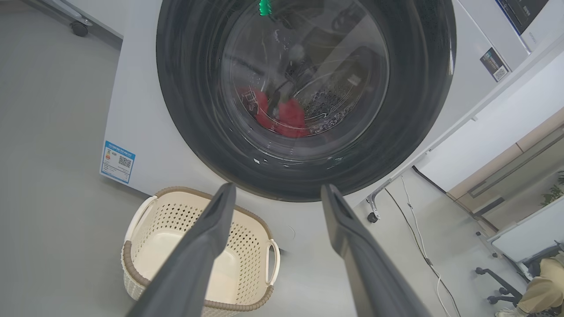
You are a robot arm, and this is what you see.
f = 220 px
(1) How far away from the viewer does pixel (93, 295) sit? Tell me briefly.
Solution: Around 37.0 cm.
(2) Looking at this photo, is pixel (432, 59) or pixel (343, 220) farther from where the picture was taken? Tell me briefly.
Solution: I think pixel (432, 59).
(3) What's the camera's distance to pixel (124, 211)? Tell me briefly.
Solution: Roughly 50.0 cm from the viewpoint.
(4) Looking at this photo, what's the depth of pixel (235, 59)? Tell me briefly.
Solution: The depth is 37.2 cm.
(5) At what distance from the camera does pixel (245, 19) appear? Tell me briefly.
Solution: 32.9 cm.
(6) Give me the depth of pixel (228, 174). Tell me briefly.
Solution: Close to 43.5 cm.
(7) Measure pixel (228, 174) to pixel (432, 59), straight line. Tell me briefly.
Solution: I get 39.4 cm.
